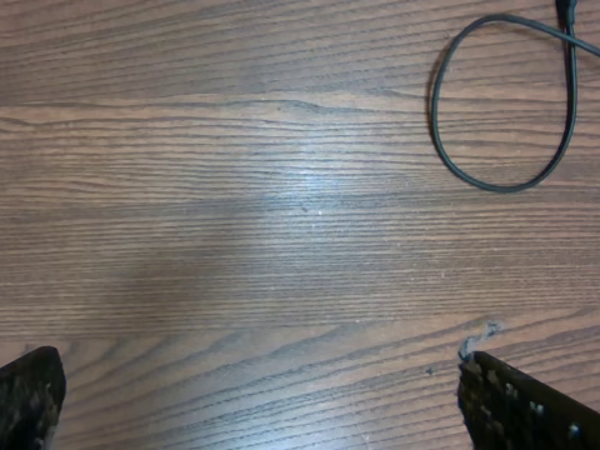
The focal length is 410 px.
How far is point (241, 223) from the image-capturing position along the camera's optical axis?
27.9 centimetres

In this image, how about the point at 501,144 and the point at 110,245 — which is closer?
the point at 110,245

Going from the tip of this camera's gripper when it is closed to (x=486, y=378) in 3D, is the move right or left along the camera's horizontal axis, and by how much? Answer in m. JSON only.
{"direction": "right", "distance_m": 0.049}

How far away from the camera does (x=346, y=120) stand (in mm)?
288

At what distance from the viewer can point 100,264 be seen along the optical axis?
26.6cm

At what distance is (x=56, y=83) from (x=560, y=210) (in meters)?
0.37

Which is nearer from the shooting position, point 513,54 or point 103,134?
point 103,134

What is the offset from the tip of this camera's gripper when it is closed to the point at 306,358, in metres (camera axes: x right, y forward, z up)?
(0.013, 0.190, -0.059)

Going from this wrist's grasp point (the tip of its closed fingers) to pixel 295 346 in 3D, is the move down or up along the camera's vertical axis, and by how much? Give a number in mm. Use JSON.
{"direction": "down", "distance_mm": 51}

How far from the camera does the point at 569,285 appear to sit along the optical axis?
1.016ft

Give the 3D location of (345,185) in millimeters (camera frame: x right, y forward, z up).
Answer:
(31, 288, 28)

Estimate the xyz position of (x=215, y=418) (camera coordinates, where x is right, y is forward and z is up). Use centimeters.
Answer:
(-5.9, 27.6, -13.4)

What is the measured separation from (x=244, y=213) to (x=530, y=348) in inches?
8.97

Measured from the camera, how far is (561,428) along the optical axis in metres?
0.07

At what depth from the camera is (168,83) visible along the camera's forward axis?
0.893 feet

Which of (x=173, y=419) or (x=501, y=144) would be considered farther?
(x=501, y=144)

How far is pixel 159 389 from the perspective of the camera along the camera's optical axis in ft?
0.89

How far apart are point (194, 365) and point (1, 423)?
0.21 metres

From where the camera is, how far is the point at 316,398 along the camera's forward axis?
28.6 centimetres

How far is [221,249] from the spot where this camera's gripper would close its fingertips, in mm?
188

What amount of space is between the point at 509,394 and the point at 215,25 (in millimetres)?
278

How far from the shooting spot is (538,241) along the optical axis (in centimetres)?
30.7

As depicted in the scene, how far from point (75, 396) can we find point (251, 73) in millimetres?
254

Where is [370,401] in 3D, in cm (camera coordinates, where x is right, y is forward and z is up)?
(4.9, 29.1, -12.5)

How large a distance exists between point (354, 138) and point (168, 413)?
0.23m
